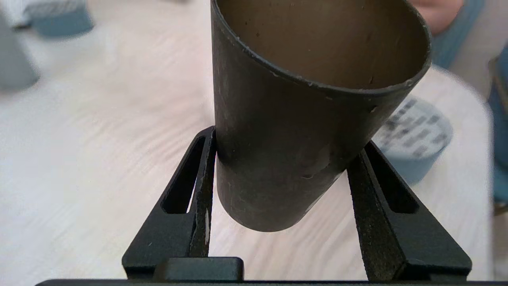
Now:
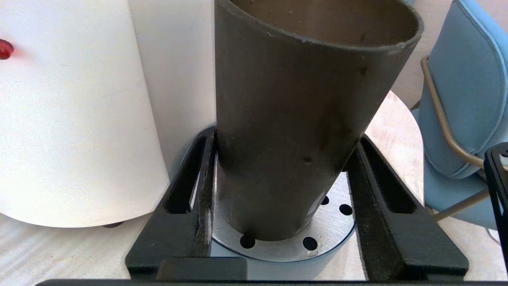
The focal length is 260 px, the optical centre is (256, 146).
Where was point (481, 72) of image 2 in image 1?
out of view
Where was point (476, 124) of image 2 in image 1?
out of view
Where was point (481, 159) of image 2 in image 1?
out of view
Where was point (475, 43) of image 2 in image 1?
out of view
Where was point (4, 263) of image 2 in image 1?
hidden
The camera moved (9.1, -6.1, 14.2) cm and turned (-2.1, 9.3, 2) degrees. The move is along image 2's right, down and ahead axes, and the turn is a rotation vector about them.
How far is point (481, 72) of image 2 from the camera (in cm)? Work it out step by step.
Same point in image 1: out of view, so can't triangulate
Depth by eye ≈ 52.4 cm
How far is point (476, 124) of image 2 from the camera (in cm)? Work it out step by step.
Same point in image 1: out of view, so can't triangulate
Depth by eye ≈ 52.7 cm
